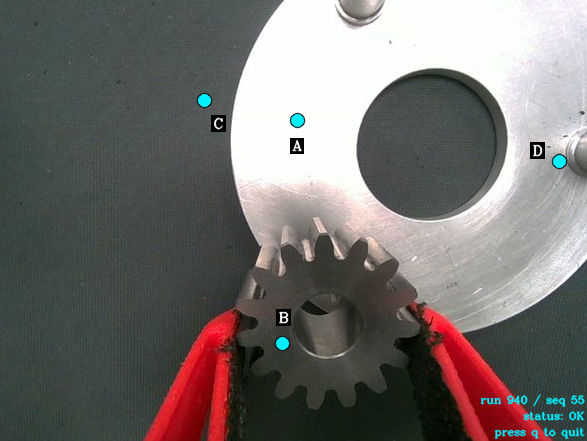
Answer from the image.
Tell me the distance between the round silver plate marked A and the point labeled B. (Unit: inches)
3.0in
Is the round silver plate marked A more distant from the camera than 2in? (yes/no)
Yes
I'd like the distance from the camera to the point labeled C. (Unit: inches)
5.2in
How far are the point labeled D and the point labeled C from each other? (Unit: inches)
4.9in
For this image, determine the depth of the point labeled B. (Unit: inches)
3.2in
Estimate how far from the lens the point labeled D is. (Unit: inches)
5.0in
